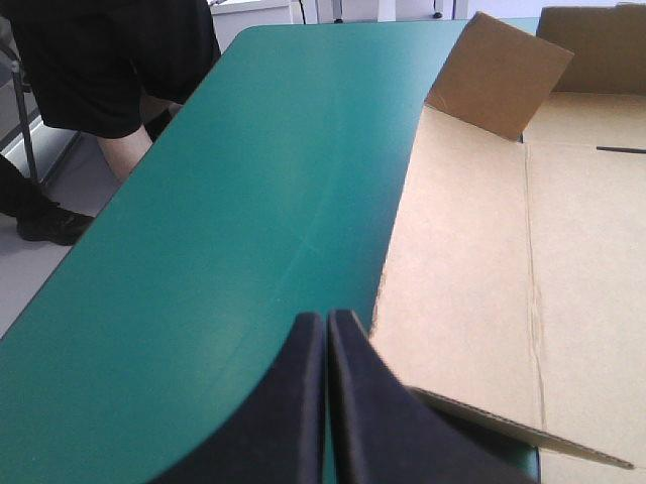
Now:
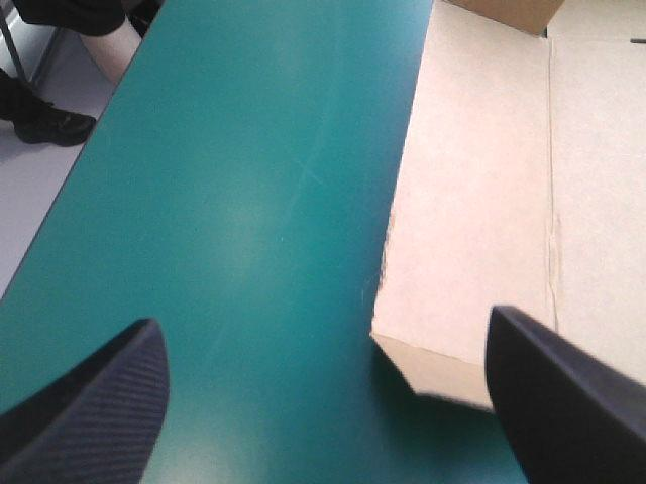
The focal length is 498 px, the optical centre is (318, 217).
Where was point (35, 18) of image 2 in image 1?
[58, 122]
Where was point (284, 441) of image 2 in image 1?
out of view
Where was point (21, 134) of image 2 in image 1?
[23, 232]
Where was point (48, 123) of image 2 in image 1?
[53, 219]
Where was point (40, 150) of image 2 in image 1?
[38, 248]
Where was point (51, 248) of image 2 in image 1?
[54, 301]
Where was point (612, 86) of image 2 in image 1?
[580, 183]
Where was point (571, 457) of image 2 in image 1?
on the gripper
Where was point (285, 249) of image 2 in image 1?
[281, 308]
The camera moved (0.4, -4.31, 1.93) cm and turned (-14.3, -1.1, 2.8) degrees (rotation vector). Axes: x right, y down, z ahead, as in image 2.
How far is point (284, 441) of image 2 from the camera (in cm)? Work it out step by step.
Same point in image 1: out of view, so can't triangulate
Estimated depth ≈ 25.8 cm
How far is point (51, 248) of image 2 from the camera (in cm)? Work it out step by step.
Same point in image 1: (54, 301)
Lens distortion: small
With the camera's turn undone = (54, 301) rotated by (14.3, 1.1, -2.8) degrees = (71, 188)
Parallax in y = 188 − 248 = -60 px
Pixels from centre = 188 − 217 = -29 px
Depth = (focal length × move down − pixels from centre × move ahead) / parallax = (498 × (-4.31) − (-29) × 1.93) / (-60) = (-2146.38 − (-55.97)) / (-60) = -2090.41 / (-60) = 34.8 cm
